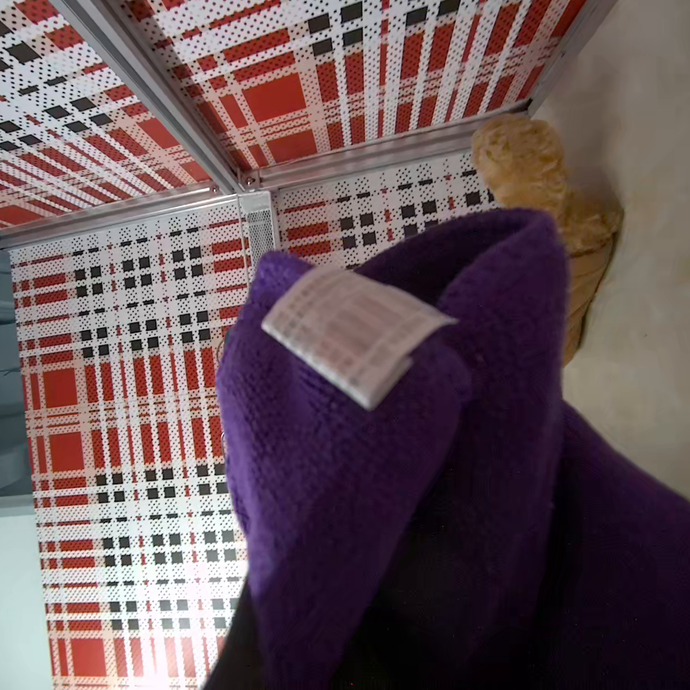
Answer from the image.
the white tag breadth (inches): 1.0
the white tag compared to the brown plush toy, nearer: white tag
the white tag at (352,324) → the brown plush toy at (516,145) length (inches): 15.1
